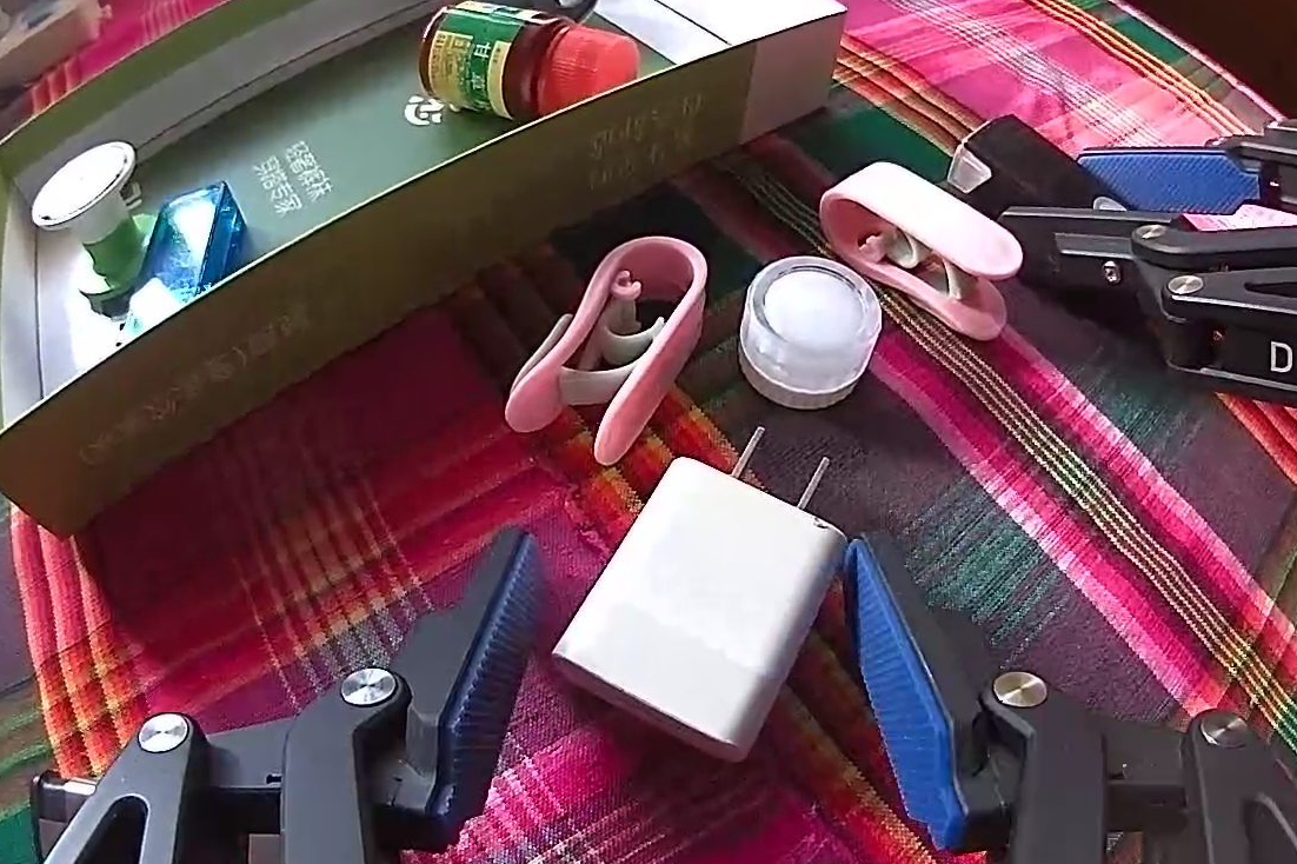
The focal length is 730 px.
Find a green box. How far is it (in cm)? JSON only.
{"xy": [338, 318], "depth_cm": 13.9}
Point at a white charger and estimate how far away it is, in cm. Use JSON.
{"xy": [703, 606], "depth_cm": 10.2}
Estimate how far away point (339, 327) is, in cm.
14.1
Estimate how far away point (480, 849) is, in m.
0.095
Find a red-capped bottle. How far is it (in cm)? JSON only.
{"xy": [526, 59], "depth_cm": 17.2}
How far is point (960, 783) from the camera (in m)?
0.065
